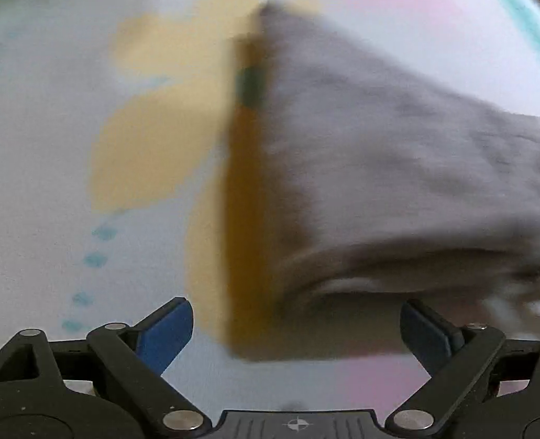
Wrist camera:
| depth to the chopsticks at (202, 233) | No chopsticks in this image |
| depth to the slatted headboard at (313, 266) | Not in the image |
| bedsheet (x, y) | (12, 232) |
